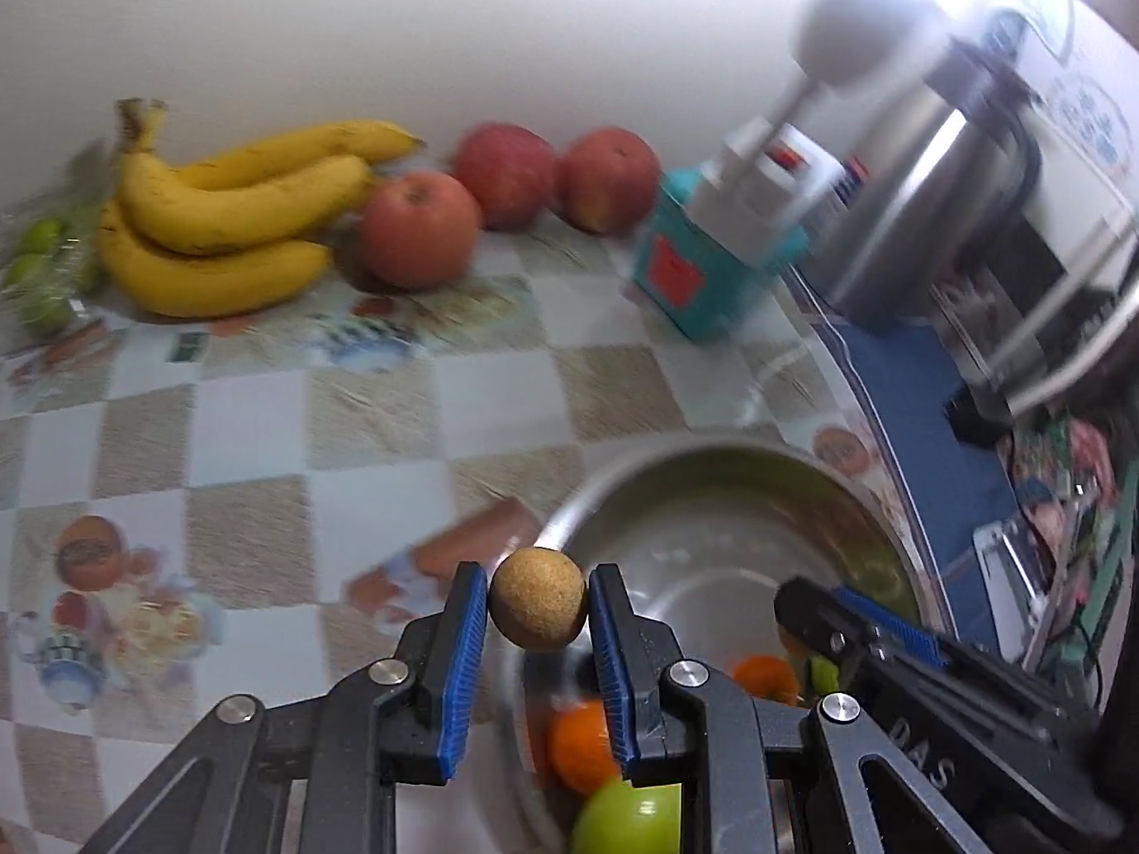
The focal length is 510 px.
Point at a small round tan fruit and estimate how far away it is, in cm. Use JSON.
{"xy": [538, 590], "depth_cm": 11.6}
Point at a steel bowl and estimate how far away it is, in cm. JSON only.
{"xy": [704, 523], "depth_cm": 24.7}
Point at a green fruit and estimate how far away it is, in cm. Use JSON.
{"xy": [626, 832], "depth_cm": 12.6}
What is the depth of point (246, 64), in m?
0.239
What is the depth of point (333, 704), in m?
0.069
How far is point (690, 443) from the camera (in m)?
0.232
